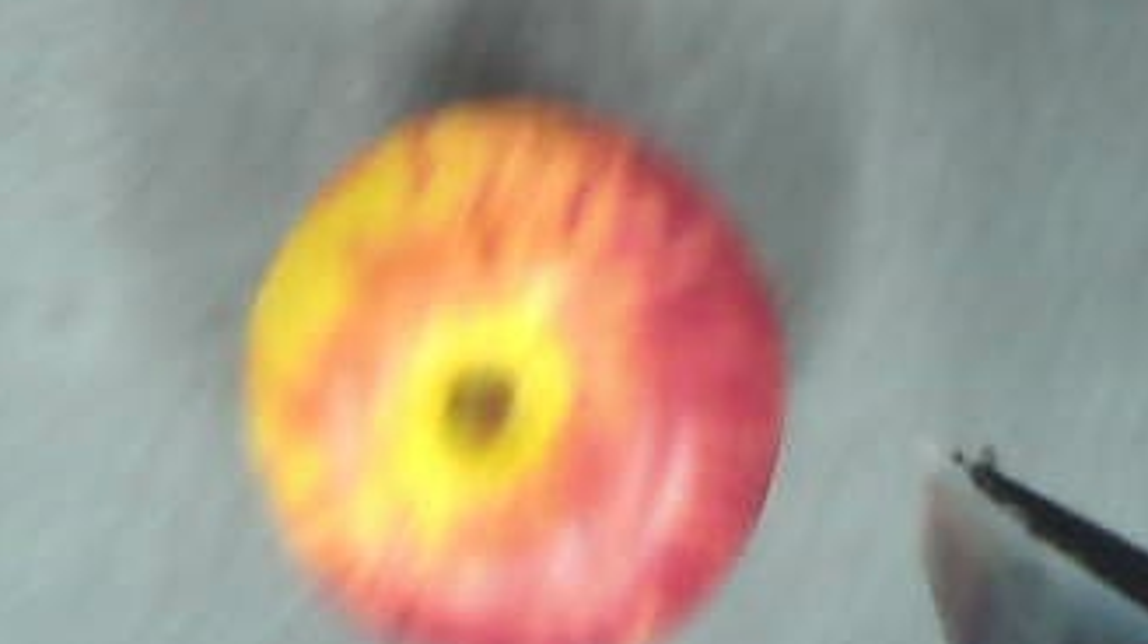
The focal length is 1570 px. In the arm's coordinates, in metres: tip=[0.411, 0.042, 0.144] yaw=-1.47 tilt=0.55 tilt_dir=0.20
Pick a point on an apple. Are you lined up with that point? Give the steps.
Apple: pixel (519, 365)
Going straight down, the gripper lands at: (429, 482)
Offset right in the picture ~ 0.012 m
Offset up in the picture ~ 0.015 m
Picture right, in the arm's axes = (cos(yaw), sin(yaw)) = (cos(-1.47), sin(-1.47)) = (0.101, -0.995)
Picture up, in the arm's axes = (-sin(yaw), cos(yaw)) = (0.995, 0.101)
Move = offset right * picture right + offset up * picture up = 0.012 * (0.101, -0.995) + 0.015 * (0.995, 0.101) = (0.016, -0.010) m
Goal = tip + move = (0.411, 0.042) + (0.016, -0.010) = (0.427, 0.032) m
Length of the move = sqrt(0.016**2 + (-0.010)**2) = 0.019 m
Lined up (within 0.02 m)? 0.019 < 0.02, so yes
